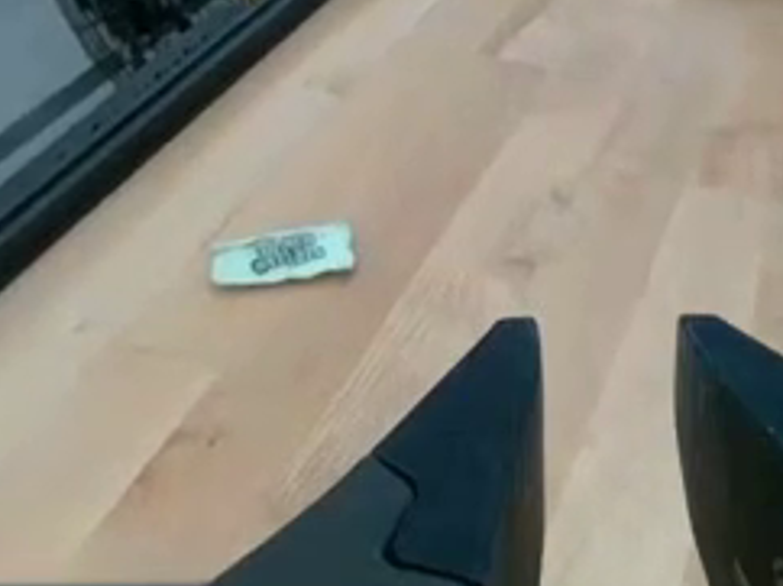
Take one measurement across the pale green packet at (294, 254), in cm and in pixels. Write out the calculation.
Real size ≈ 5.9 cm
Endpoints: (213, 266), (351, 247)
Apparent size = √((351 - 213)² + (266 - 247)²) = 139 px
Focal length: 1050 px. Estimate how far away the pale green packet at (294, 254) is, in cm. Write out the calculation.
Depth = focal length × real size / apparent size = 1050 × 5.9 / 139 = 44.6 cm
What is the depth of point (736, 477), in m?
0.086
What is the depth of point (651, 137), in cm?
53.5
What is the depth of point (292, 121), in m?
0.545
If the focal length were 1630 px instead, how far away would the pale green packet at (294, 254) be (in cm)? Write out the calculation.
Depth = focal length × real size / apparent size = 1630 × 5.9 / 139 = 69.2 cm
